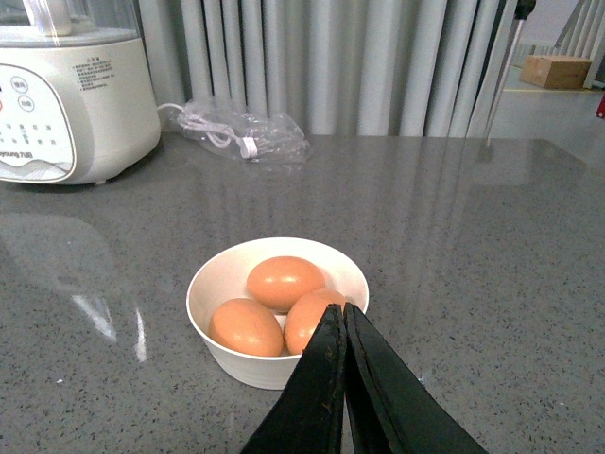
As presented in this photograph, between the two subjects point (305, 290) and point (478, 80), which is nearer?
point (305, 290)

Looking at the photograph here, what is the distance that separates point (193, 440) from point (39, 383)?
0.113 metres

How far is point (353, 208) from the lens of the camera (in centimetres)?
45.2

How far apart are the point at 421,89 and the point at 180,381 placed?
617mm

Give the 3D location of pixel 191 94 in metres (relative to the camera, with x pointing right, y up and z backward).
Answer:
(-0.203, 0.251, -0.682)

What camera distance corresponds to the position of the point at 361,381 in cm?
7.7

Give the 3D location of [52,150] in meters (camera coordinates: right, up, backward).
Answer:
(-0.287, 0.093, -0.427)

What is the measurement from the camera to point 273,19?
586 mm

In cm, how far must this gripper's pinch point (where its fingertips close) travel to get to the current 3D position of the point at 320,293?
14.8

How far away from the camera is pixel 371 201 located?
1.534ft

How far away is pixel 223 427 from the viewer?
214mm

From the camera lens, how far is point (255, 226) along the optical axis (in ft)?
1.346

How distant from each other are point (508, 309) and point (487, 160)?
14.71 inches

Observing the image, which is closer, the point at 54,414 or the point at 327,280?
the point at 54,414

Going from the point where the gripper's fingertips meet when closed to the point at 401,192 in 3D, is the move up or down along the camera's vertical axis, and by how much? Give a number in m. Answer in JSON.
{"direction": "up", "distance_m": 0.074}

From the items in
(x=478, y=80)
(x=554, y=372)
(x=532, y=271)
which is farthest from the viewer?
(x=478, y=80)

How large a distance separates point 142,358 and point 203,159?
38.7 cm

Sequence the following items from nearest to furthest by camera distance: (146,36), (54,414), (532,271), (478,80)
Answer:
1. (54,414)
2. (532,271)
3. (146,36)
4. (478,80)

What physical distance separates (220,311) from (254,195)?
0.856 feet

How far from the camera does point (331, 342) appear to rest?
0.081 metres

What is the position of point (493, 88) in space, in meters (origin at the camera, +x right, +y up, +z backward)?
(0.343, 0.258, -0.670)

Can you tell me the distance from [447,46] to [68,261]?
0.629m

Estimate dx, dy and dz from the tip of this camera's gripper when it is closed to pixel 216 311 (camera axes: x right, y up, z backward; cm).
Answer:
(-6.3, -2.8, -13.9)

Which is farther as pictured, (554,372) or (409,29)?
(409,29)

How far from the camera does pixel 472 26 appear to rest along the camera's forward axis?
602 millimetres

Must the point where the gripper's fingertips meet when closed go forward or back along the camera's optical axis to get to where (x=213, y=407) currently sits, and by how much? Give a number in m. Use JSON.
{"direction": "forward", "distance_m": 0.126}

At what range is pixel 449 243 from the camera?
38.7 centimetres
